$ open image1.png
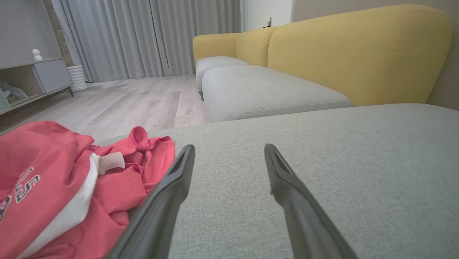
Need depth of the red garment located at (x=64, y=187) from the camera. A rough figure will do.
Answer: 15 centimetres
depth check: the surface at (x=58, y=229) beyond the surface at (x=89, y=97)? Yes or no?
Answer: no
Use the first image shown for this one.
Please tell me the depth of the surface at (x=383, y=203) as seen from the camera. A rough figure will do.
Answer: 20 centimetres
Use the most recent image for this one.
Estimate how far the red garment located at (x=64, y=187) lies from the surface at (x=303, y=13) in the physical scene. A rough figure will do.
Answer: 196 centimetres
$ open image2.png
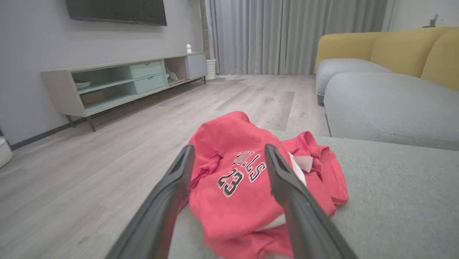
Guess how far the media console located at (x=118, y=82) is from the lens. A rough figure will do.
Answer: 164 centimetres
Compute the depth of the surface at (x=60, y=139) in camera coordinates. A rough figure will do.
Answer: 138 centimetres
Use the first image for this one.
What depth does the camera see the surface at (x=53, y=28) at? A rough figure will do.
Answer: 227 centimetres
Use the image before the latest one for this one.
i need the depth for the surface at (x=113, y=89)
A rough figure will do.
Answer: 259 centimetres
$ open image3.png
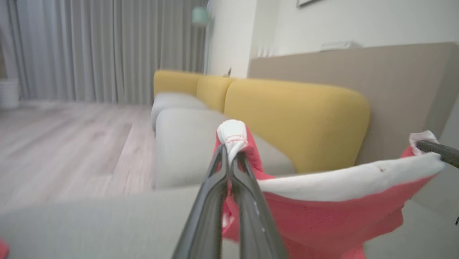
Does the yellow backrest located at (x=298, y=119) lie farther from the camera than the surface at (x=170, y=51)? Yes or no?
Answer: no
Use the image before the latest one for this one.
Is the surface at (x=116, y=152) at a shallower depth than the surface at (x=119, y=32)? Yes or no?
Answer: yes
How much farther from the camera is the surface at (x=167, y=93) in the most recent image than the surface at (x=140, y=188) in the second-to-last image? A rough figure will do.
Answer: 177 centimetres
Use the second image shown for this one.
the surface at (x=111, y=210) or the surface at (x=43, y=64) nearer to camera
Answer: the surface at (x=111, y=210)
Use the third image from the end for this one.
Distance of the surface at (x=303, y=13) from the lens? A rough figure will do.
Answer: 152 centimetres
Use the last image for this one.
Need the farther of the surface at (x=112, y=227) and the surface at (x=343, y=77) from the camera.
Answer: the surface at (x=343, y=77)
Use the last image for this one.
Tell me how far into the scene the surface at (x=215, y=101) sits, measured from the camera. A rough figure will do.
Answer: 189 centimetres
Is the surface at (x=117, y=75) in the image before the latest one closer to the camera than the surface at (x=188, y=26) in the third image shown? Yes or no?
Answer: yes
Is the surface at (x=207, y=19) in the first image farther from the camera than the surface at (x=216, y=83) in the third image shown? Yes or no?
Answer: yes
